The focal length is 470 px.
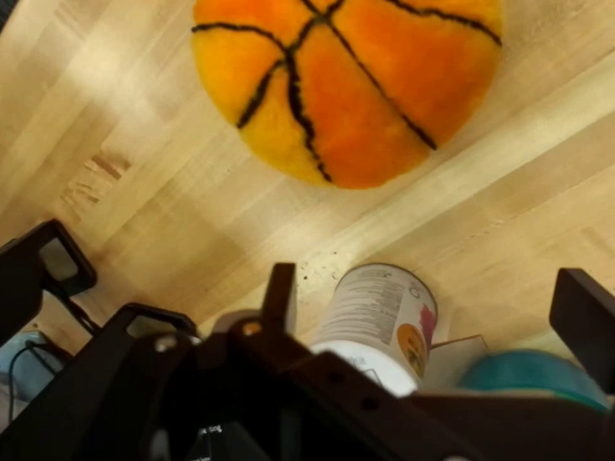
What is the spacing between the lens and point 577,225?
0.882 feet

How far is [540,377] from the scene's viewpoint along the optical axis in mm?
277

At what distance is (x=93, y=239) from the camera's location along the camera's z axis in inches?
16.25

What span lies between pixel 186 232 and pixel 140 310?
0.098 metres

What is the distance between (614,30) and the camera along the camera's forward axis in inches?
8.73

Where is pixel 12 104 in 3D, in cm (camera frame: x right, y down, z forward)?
(-22.5, -9.7, 37.7)

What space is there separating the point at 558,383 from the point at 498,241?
91mm

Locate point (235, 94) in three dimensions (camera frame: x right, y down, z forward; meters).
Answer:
(-0.029, -0.055, 0.194)

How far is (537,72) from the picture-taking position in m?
0.243

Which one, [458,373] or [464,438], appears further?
[458,373]

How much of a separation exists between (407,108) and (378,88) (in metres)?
0.015

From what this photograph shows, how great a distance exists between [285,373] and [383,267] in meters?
0.238

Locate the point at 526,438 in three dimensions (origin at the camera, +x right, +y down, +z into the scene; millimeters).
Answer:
(39, 37, 81)

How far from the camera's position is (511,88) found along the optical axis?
251mm

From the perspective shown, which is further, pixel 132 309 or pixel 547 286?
pixel 132 309

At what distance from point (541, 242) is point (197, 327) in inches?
11.33

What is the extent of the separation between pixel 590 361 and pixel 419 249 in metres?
0.185

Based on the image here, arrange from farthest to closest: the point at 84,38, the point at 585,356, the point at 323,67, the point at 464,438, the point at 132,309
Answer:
the point at 132,309, the point at 84,38, the point at 323,67, the point at 585,356, the point at 464,438

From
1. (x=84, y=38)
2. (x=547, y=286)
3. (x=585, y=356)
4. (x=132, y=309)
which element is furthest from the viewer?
(x=132, y=309)

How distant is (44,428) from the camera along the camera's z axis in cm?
31.5

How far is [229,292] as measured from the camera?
38.8 centimetres

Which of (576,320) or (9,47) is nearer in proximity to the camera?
(576,320)

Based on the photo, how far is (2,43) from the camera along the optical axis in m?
0.356
